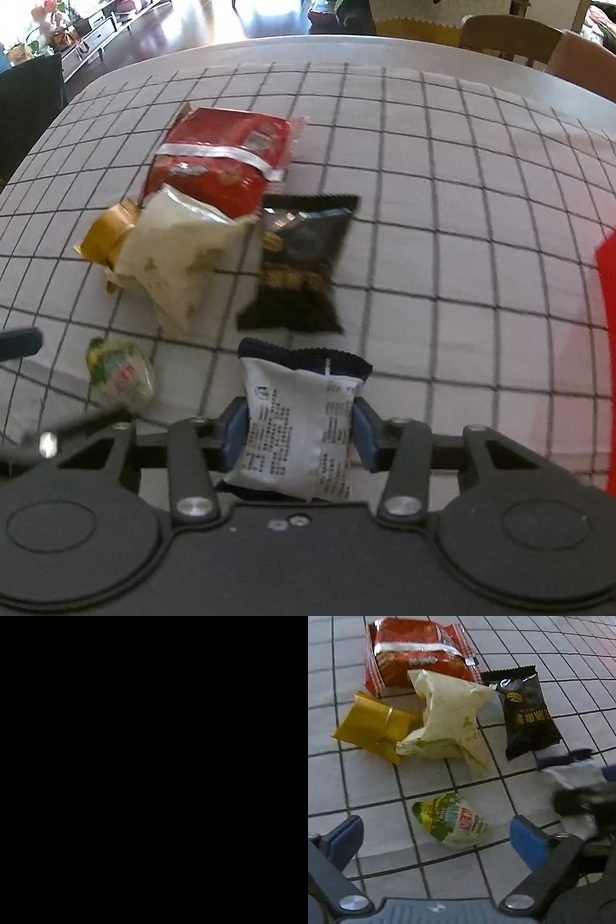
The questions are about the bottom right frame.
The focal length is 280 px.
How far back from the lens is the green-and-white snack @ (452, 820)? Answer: About 17.5 cm from the camera.
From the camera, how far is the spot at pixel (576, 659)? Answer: Close to 33.5 cm.
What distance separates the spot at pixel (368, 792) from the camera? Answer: It's about 19.0 cm away.
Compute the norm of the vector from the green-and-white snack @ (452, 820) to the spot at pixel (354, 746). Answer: I get 9.5 cm.
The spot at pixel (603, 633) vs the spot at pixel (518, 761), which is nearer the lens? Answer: The spot at pixel (518, 761) is in front.
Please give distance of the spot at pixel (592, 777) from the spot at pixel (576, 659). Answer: roughly 20.7 cm
